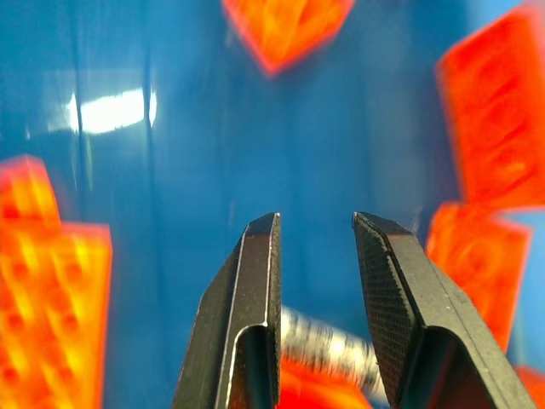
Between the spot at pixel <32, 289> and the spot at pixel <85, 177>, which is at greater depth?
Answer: The spot at pixel <85, 177>.
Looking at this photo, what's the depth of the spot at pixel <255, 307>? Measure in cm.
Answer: 6.2 centimetres.
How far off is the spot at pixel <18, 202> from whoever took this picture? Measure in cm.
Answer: 11.0 centimetres.
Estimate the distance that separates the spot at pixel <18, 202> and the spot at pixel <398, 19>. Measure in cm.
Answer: 16.4 centimetres.
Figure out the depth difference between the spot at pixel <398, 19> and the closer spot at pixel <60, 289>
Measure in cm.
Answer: 3.8 centimetres.
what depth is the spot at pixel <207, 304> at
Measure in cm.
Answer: 6.5 centimetres.
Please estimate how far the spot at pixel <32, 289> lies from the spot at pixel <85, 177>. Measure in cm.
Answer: 4.3 centimetres.
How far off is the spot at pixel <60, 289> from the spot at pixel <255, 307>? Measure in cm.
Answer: 7.8 centimetres.
